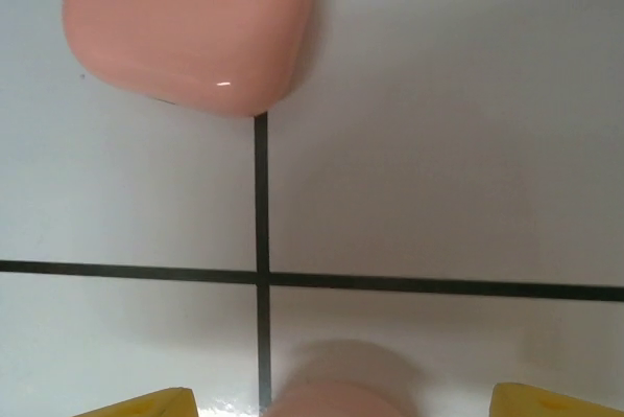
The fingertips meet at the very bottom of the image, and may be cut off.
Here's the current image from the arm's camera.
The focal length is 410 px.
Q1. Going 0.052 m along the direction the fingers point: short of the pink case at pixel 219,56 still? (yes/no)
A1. no

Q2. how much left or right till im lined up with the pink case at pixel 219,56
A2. Around 0.028 m left.

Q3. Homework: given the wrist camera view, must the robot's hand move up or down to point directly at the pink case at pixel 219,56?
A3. That's a move up.

